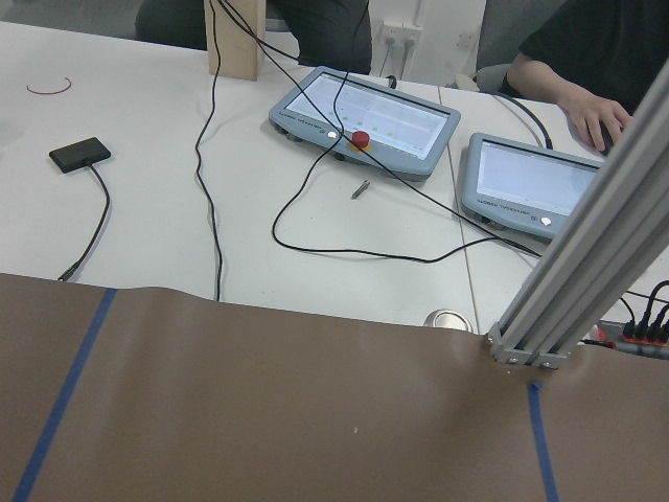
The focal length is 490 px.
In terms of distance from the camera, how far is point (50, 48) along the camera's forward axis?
0.94 metres

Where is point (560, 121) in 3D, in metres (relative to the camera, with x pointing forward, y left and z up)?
(1.006, -0.470, 0.272)

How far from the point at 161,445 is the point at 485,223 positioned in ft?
1.85

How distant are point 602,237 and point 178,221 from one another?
532 millimetres

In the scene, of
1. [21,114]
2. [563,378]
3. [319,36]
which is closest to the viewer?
[563,378]

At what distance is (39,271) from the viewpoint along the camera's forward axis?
59.6 cm

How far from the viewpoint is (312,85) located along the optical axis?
910mm

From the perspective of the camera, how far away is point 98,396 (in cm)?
39.4

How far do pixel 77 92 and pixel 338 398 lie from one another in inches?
29.54

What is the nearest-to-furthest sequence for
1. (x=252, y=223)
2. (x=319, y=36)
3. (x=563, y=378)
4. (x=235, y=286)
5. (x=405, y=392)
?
1. (x=405, y=392)
2. (x=563, y=378)
3. (x=235, y=286)
4. (x=252, y=223)
5. (x=319, y=36)

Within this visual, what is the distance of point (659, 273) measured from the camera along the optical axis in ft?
2.41

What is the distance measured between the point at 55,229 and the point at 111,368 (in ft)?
1.05

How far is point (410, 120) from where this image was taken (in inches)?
34.24

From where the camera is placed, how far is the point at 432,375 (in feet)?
1.47

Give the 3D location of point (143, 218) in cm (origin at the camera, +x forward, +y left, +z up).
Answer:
(67.7, 26.6, 4.9)

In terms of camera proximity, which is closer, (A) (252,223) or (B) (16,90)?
(A) (252,223)

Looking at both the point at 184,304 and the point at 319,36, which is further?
the point at 319,36

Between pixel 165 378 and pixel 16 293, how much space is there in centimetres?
17.0

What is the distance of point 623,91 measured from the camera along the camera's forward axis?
112.6 centimetres

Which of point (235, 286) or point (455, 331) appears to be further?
point (235, 286)

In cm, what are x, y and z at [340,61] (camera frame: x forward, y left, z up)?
(110.1, -1.3, 43.5)

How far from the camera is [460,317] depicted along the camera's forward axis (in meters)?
0.57

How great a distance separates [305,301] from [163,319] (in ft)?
0.69
